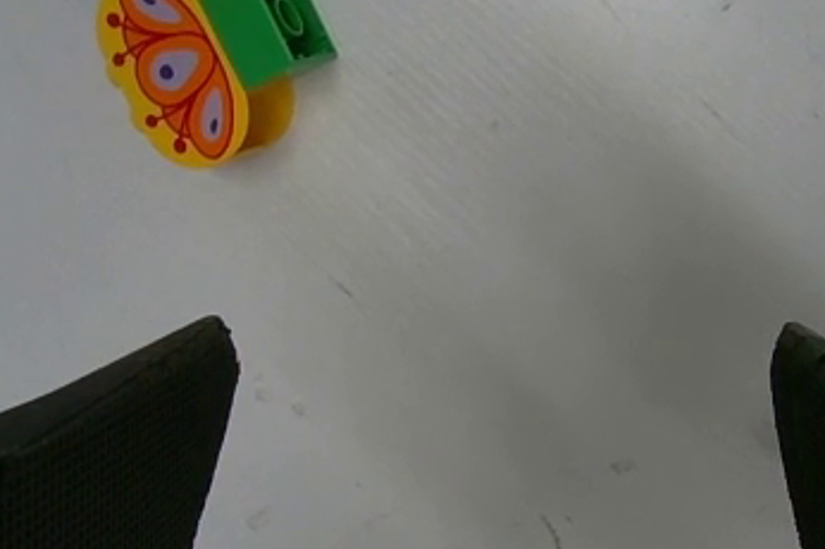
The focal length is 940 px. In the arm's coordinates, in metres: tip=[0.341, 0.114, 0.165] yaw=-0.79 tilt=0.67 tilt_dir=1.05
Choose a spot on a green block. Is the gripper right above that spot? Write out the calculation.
Green block: pixel (265, 20)
Where the gripper would land: (620, 177)
Gap right in the image ≈ -0.102 m
Gap up in the image ≈ 0.048 m
Image right, in the arm's axes = (cos(yaw), sin(yaw)) = (cos(-0.79), sin(-0.79)) = (0.704, -0.710)
Image up, in the arm's axes = (-sin(yaw), cos(yaw)) = (0.710, 0.704)
Move = gap right × image right + gap up × image up = -0.102 × (0.704, -0.710) + 0.048 × (0.710, 0.704) = (-0.038, 0.106) m
New position = tip + move = (0.341, 0.114) + (-0.038, 0.106) = (0.303, 0.220) m
Distance to move = √((-0.038)² + 0.106²) = 0.113 m
Lined up (within 0.02 m)? 0.113 ≥ 0.02, so no
